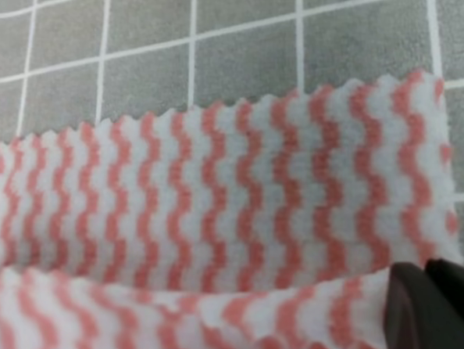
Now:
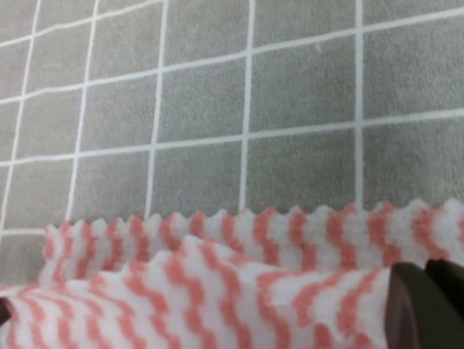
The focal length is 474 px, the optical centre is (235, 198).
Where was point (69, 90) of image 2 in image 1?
[18, 13]
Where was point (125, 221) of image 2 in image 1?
[75, 129]
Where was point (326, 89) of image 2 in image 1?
out of view
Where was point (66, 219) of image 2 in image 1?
[16, 135]
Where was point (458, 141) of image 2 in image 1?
[390, 20]
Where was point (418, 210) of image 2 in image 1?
[354, 88]
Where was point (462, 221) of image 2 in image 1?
[393, 93]
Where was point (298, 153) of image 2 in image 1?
[243, 48]
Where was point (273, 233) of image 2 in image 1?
[220, 124]
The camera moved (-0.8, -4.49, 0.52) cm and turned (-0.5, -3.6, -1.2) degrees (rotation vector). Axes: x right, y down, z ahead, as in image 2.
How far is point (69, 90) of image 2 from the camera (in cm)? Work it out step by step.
Same point in image 1: (18, 13)
Lens distortion: small
Without the rotation = (18, 13) rotated by (0.5, 3.6, 1.2) degrees = (56, 9)
Parallax in y = 9 − 90 = -81 px
Pixels from centre = 9 − 198 = -189 px
Depth = (focal length × move down − pixels from centre × move ahead) ÷ parallax = (474 × (-4.49) − (-189) × 0.52) ÷ (-81) = (-2128.26 − (-98.28)) ÷ (-81) = -2029.98 ÷ (-81) = 25.1 cm
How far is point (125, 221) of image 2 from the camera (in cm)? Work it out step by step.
Same point in image 1: (75, 129)
Lens distortion: small
Without the rotation = (75, 129) rotated by (0.5, 3.6, 1.2) degrees = (109, 123)
Parallax in y = 123 − 221 = -98 px
Pixels from centre = 123 − 198 = -75 px
Depth = (focal length × move down − pixels from centre × move ahead) ÷ parallax = (474 × (-4.49) − (-75) × 0.52) ÷ (-98) = (-2128.26 − (-39)) ÷ (-98) = -2089.26 ÷ (-98) = 21.3 cm
